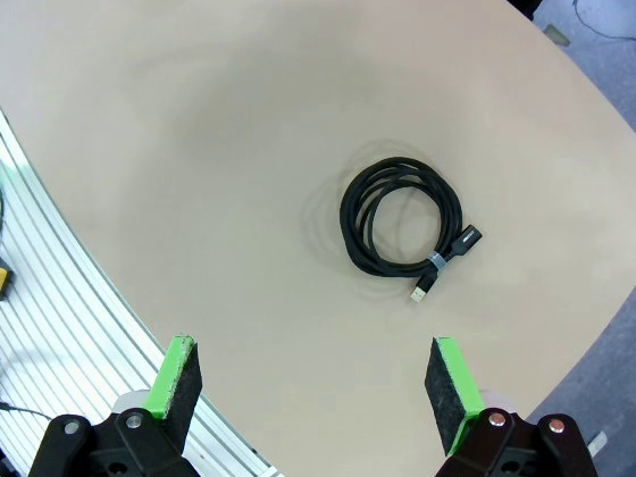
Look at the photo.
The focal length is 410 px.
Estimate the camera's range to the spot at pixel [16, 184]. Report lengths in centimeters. 62.6 centimeters or so.
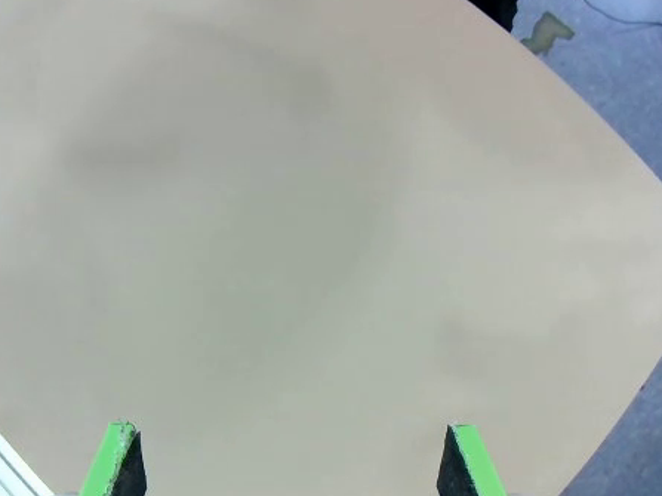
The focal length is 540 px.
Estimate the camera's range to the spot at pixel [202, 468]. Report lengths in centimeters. 40.3 centimeters or so.
